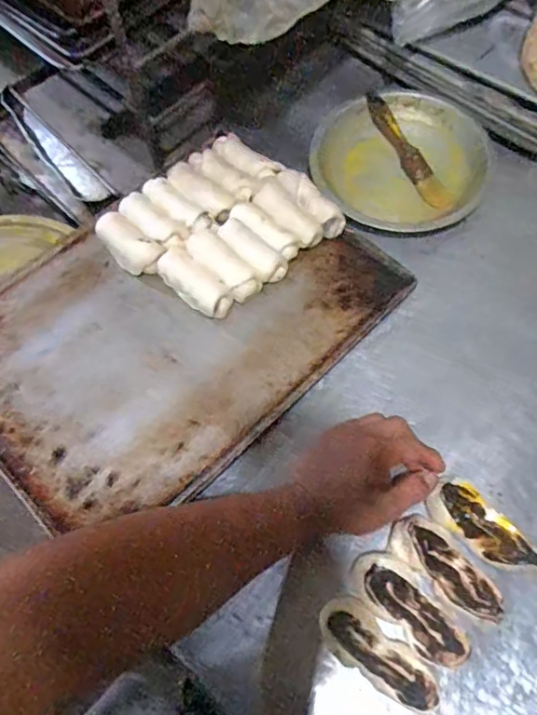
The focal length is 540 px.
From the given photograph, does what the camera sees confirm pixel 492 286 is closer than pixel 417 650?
No

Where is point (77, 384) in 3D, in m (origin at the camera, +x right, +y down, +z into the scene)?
(-0.193, 0.028, 0.551)

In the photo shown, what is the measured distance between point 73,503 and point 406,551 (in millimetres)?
309

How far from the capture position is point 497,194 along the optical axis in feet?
2.124

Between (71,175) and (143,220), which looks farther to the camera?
(71,175)

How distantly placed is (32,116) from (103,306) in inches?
16.69

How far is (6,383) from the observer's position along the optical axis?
0.558m

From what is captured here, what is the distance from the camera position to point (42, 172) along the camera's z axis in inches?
31.77

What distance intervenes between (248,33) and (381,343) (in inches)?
12.74

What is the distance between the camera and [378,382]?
0.562 m

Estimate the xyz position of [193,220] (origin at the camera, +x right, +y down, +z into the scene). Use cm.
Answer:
(-8.5, -15.6, 61.5)

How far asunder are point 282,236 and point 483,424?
0.288 meters

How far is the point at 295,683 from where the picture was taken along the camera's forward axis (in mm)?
446

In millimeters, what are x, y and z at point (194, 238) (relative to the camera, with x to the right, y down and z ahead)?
(-83, -133, 608)

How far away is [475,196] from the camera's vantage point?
0.648 meters

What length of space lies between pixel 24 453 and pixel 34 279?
7.81 inches

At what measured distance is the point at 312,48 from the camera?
27.05 inches

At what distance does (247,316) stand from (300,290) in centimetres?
6.7

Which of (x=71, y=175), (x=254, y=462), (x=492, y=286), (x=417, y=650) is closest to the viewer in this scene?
(x=417, y=650)

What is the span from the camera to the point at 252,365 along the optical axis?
571 millimetres

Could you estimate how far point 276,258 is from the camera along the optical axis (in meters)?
0.597

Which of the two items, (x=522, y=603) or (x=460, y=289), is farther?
(x=460, y=289)

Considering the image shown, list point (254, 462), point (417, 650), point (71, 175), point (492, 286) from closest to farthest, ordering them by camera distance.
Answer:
point (417, 650) < point (254, 462) < point (492, 286) < point (71, 175)
